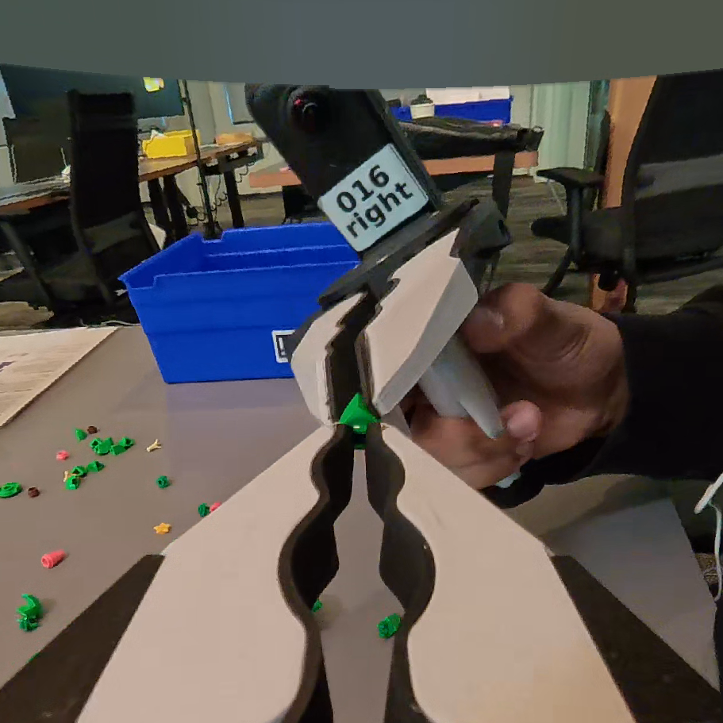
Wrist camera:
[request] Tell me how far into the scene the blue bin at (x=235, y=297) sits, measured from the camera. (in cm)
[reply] about 57.4 cm
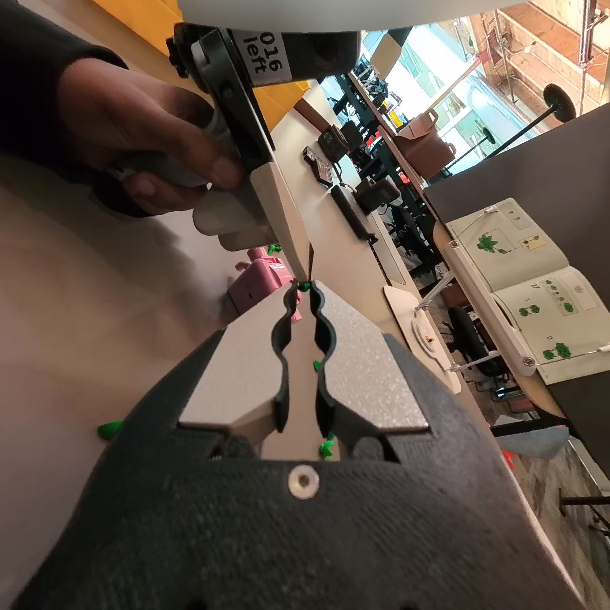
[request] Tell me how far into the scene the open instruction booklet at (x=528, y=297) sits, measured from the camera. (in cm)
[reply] about 34.6 cm
